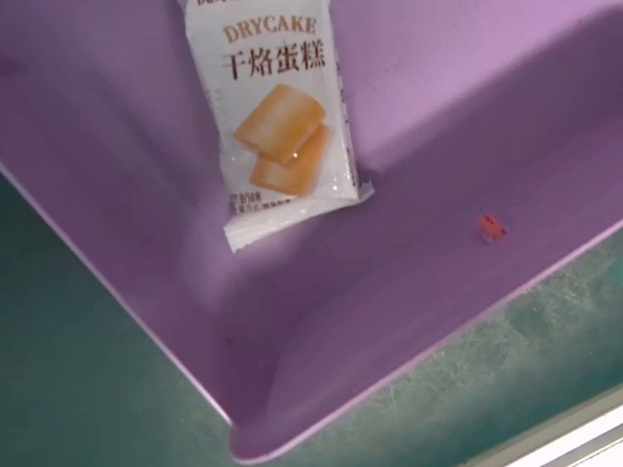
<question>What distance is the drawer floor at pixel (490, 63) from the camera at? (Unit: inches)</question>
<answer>6.4</answer>
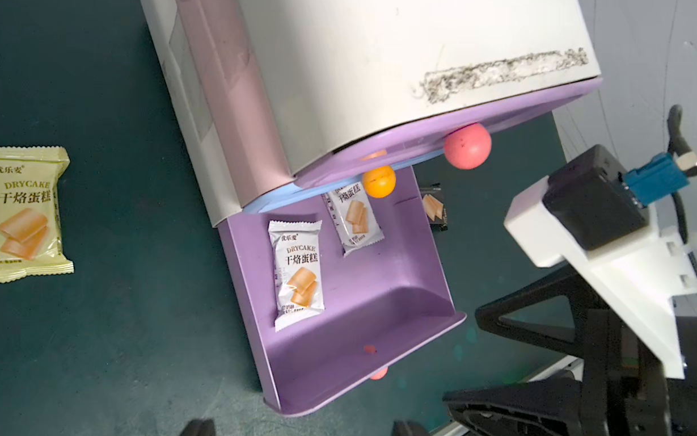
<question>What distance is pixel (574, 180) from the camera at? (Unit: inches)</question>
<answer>6.9</answer>
